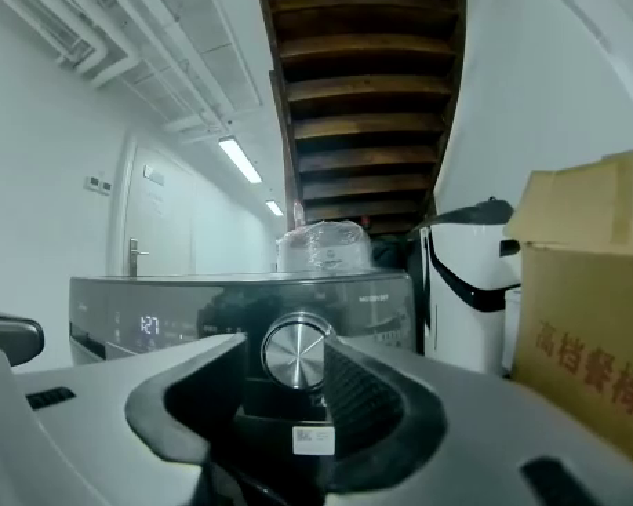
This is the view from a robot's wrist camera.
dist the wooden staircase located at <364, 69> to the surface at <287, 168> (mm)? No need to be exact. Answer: roughly 1172 mm
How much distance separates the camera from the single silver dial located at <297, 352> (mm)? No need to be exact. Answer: Approximately 160 mm.
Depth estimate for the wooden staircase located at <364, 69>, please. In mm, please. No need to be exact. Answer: Roughly 1094 mm from the viewpoint.
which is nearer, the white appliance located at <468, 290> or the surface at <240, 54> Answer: Should be the white appliance located at <468, 290>.
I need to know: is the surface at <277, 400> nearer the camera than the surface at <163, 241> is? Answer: yes
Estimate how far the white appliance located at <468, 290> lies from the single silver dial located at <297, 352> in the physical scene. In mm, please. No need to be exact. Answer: The distance is about 1020 mm.
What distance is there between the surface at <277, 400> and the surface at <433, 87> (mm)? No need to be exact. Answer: About 1795 mm, straight-line.
